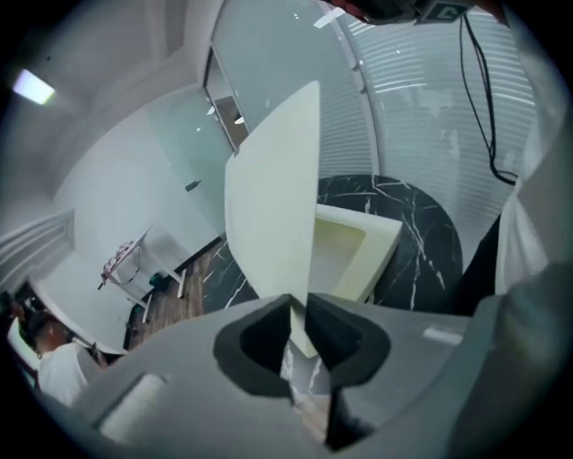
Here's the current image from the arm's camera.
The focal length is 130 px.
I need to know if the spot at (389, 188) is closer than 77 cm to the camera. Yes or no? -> Yes
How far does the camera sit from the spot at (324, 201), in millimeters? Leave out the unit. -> 496
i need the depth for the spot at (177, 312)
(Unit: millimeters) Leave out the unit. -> 1134
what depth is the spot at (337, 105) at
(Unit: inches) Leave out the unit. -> 17.4
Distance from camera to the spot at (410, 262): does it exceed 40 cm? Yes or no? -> No
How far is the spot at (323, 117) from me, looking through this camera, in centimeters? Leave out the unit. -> 53.3
